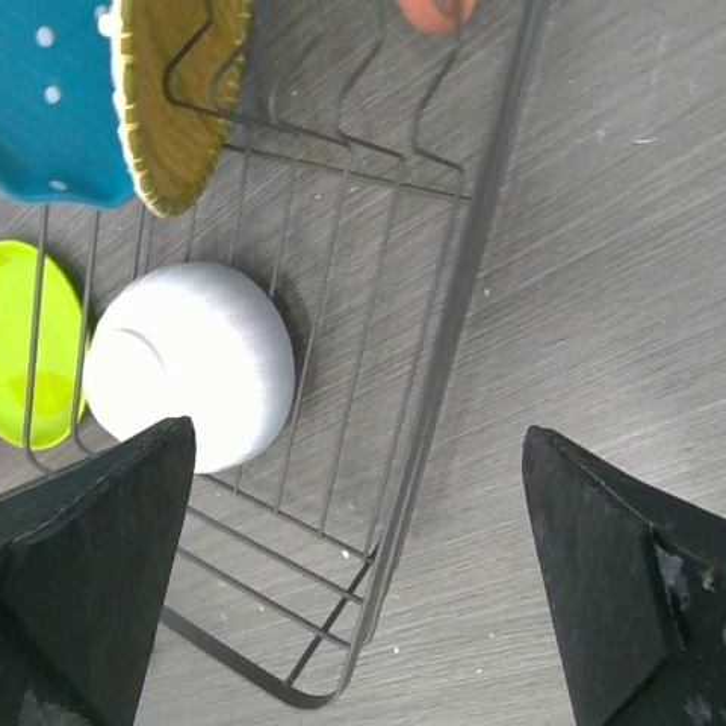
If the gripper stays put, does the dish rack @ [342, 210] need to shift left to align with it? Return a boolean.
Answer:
false
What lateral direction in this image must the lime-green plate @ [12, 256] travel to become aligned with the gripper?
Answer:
right
